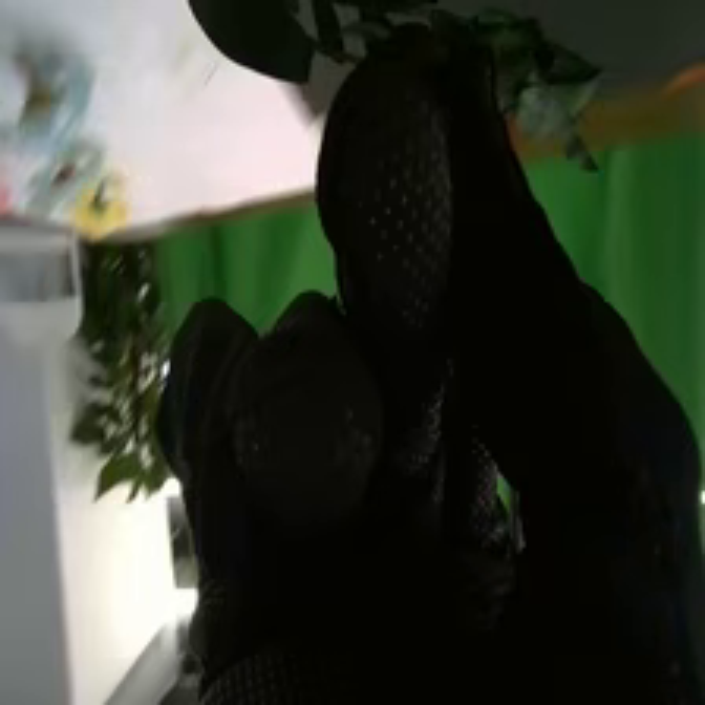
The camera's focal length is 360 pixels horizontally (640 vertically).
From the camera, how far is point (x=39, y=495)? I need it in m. 2.37
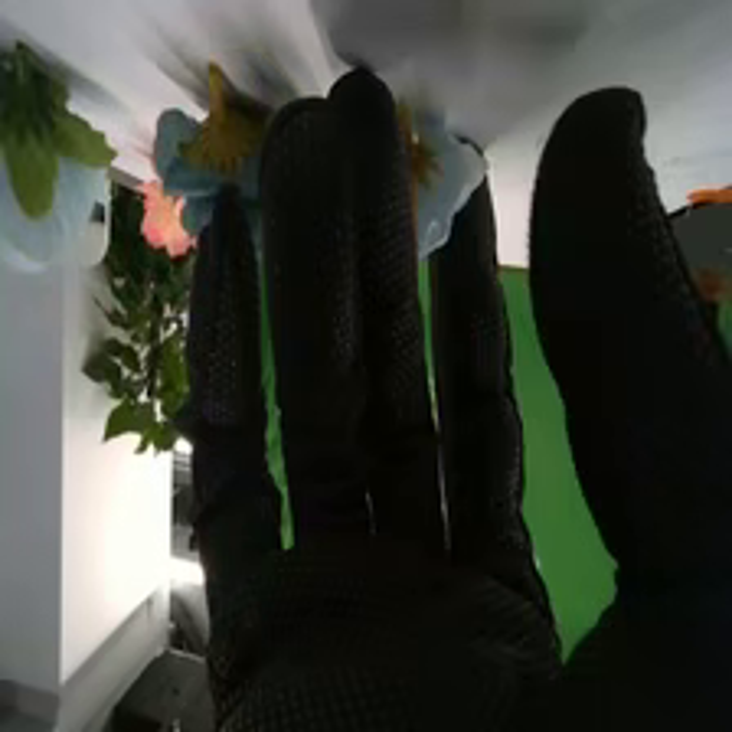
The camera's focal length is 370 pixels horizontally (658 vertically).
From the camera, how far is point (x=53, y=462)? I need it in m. 2.34
